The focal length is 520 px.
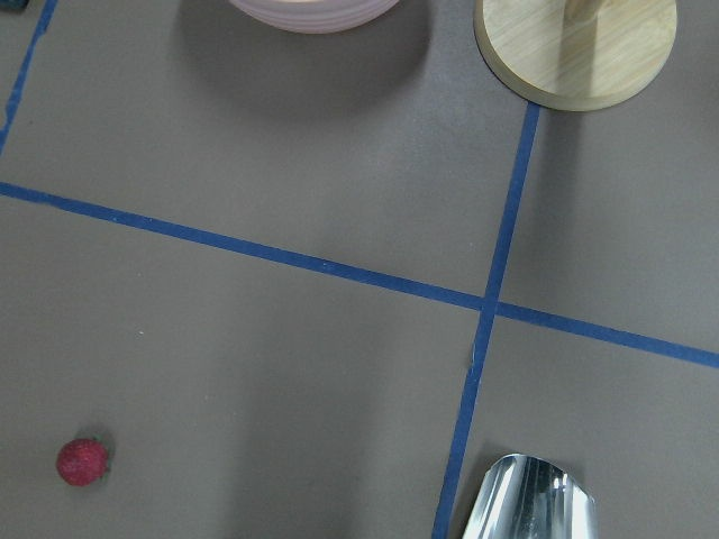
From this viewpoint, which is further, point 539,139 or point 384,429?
point 539,139

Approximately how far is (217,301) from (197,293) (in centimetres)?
1.6

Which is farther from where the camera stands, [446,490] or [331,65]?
[331,65]

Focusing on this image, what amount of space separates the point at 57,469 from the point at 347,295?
0.743 ft

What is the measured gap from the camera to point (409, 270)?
1.238ft

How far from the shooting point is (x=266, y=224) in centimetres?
38.8

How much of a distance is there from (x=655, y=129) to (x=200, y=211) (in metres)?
0.34

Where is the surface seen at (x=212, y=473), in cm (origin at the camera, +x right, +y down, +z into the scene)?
(-10.3, 14.4, 36.3)

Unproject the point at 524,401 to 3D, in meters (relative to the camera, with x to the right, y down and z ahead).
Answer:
(0.113, 0.093, 0.360)

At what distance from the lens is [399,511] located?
35.3cm

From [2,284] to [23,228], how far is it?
0.147 ft

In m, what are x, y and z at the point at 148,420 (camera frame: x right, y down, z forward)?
(-0.151, 0.109, 0.371)

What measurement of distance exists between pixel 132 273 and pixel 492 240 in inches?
10.53

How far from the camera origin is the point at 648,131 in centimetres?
38.4

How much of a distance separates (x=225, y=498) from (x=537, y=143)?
340mm

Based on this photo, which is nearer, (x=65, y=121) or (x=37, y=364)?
(x=37, y=364)

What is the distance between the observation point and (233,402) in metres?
0.37

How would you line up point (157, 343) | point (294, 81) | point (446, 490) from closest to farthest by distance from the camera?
1. point (446, 490)
2. point (157, 343)
3. point (294, 81)

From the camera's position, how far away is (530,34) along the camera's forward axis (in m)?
0.39

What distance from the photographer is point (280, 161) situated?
395mm

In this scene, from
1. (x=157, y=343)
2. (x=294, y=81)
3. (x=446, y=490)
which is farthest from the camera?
(x=294, y=81)

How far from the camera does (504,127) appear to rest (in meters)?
0.39

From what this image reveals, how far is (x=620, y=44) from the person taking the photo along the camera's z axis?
0.38 meters
